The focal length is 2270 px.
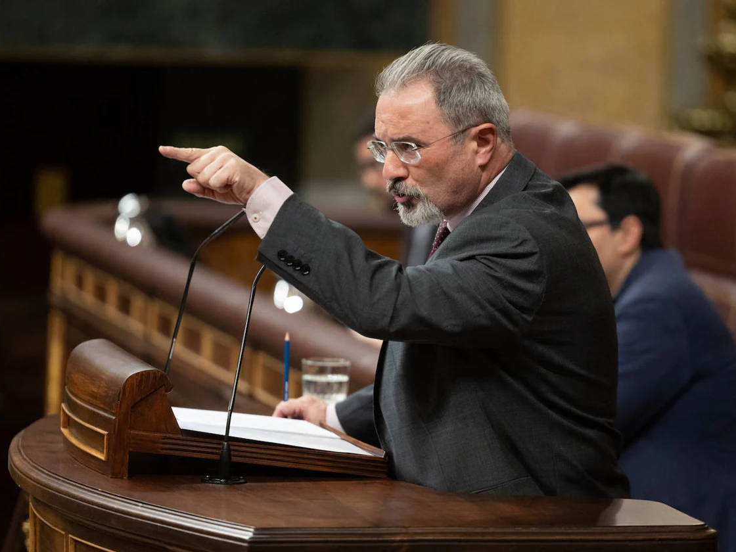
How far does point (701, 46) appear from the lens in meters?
12.8

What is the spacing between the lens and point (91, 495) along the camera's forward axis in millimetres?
2978

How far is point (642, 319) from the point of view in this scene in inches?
205

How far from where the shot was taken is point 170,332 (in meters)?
8.28

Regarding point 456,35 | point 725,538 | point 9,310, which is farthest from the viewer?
point 9,310

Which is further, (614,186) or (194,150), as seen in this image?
(614,186)

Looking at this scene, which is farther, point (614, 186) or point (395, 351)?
point (614, 186)

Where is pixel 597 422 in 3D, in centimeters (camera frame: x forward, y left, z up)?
(346, -35, -22)

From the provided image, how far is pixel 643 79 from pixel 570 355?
981cm

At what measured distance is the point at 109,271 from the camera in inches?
364

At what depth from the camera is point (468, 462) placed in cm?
325

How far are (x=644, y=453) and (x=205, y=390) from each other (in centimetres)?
240

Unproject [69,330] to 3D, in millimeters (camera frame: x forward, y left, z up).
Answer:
(10086, 1326, -244)

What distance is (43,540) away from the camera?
3.35 m

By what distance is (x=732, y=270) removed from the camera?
26.0 feet

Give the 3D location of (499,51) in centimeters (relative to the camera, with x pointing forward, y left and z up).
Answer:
(1294, -75, 128)

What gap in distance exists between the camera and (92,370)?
331cm

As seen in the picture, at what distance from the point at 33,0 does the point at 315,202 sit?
2365 millimetres

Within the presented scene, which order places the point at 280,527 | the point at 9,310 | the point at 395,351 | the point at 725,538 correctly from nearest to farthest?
the point at 280,527 → the point at 395,351 → the point at 725,538 → the point at 9,310

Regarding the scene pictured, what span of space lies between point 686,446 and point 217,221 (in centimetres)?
714

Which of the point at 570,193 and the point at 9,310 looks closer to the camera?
the point at 570,193

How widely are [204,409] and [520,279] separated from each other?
1.02 meters

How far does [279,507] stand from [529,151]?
306 inches
